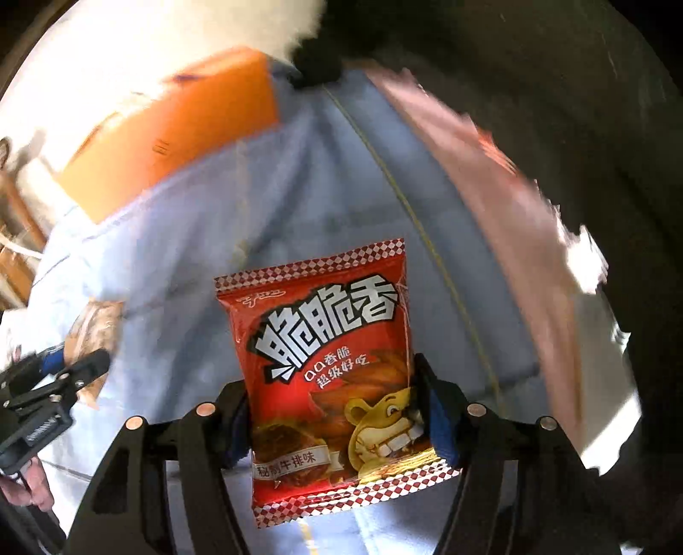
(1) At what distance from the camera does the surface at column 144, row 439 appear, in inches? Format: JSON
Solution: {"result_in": 2.1}
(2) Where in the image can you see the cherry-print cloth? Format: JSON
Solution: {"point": null}
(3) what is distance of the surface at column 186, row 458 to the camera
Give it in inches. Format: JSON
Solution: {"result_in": 1.9}
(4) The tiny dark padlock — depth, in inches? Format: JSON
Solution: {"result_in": null}
